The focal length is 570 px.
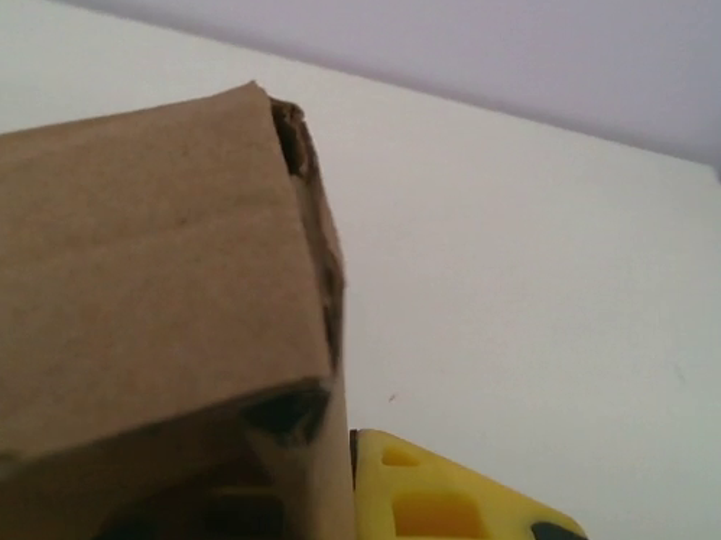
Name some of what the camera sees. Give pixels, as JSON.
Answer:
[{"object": "thin wall", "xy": [314, 514]}, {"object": "folded panel", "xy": [83, 283]}]

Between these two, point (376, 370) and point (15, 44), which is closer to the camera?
point (376, 370)

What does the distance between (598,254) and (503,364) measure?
0.143 meters

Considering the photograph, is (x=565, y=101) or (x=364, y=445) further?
(x=565, y=101)

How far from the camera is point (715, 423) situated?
0.359m

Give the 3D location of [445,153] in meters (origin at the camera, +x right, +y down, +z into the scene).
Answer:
(0.064, -0.088, 0.426)

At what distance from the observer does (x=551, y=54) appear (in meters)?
0.453

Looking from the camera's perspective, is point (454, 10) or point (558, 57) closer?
point (454, 10)

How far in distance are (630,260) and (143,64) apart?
0.377m

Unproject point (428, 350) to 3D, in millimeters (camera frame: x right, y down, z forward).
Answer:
(38, 44, 317)

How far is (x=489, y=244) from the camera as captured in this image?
1.255 feet

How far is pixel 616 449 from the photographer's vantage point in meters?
0.321

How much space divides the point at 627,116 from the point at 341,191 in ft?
1.010

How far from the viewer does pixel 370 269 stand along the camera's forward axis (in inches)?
13.23

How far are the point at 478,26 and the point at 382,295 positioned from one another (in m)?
0.238

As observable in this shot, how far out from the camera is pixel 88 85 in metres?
0.344

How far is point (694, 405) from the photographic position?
361 mm

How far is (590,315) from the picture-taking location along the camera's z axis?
37.6cm
